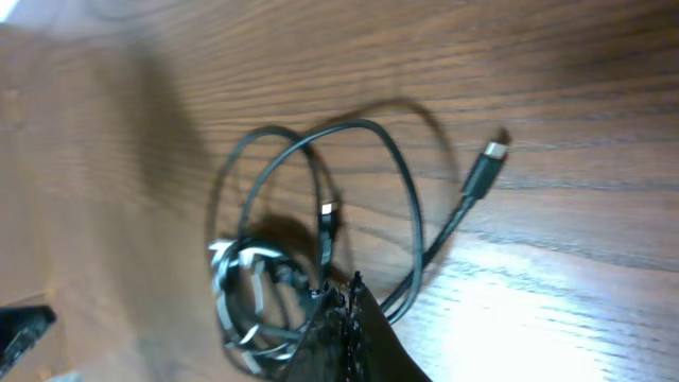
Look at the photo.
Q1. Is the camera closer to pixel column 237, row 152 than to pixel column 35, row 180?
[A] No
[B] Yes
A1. [B]

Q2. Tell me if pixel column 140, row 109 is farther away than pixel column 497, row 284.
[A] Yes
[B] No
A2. [A]

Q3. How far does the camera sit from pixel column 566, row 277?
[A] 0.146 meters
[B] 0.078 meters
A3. [A]

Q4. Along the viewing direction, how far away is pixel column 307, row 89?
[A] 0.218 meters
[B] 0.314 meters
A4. [A]

